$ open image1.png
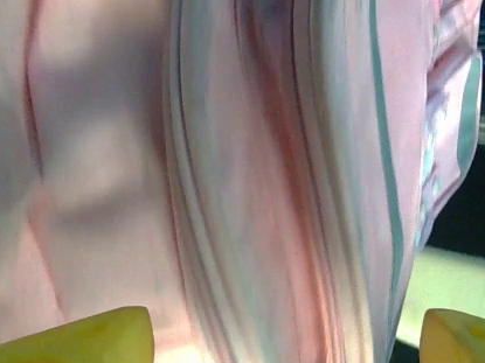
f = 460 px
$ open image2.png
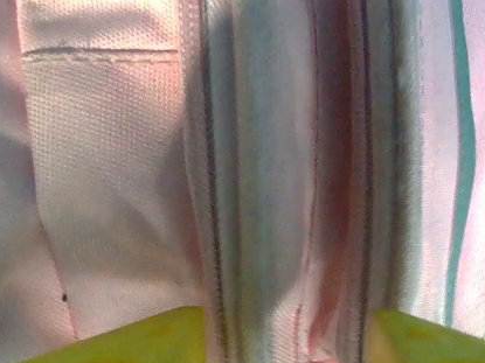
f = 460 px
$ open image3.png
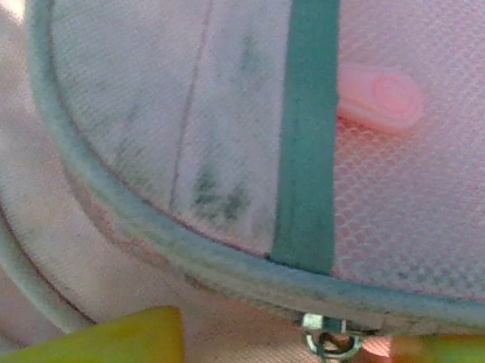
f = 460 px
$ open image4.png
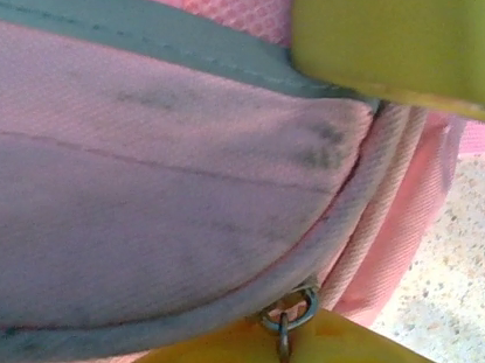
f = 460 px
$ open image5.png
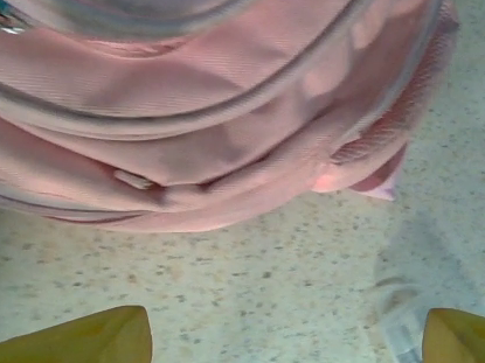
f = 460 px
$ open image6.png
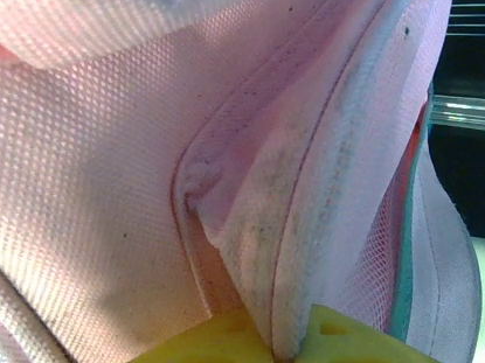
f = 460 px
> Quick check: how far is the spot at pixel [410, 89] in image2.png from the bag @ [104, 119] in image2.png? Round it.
6 centimeters
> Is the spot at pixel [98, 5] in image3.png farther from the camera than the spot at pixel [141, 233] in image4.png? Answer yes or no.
Yes
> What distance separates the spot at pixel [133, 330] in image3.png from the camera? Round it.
8 centimeters
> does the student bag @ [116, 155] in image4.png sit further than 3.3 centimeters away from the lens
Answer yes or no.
Yes
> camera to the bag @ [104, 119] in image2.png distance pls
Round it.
9 centimeters
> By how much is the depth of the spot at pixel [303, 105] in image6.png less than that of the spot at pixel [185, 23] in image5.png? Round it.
5 centimeters
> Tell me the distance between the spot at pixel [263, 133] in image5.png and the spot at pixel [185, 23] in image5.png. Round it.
5 centimeters
